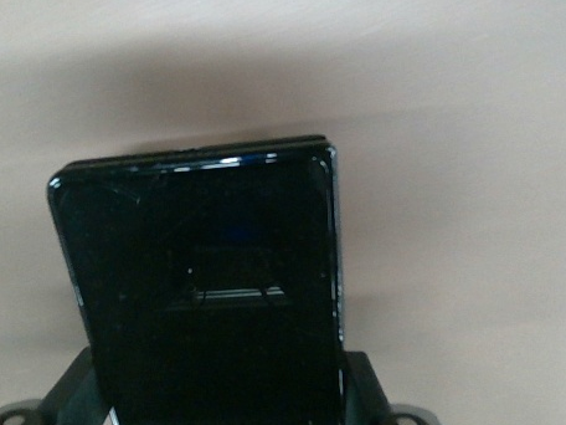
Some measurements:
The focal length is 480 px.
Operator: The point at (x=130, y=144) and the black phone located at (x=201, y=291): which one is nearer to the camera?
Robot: The black phone located at (x=201, y=291).
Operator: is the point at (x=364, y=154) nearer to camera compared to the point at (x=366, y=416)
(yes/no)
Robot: No.
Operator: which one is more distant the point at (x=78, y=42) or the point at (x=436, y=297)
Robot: The point at (x=436, y=297).
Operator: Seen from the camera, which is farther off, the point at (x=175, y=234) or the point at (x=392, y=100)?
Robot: The point at (x=392, y=100).
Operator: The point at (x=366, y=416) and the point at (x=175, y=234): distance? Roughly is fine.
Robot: About 7 centimeters.
